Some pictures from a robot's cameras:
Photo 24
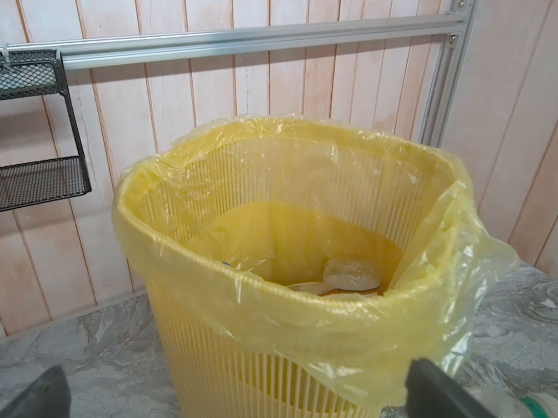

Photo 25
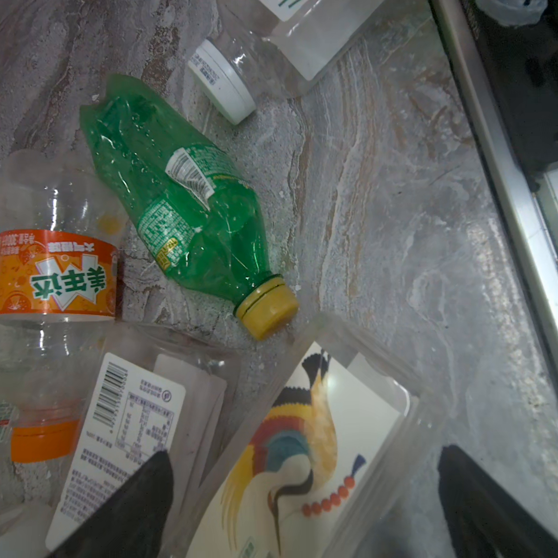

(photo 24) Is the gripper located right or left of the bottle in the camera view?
Left.
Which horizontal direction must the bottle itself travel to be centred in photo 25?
Right.
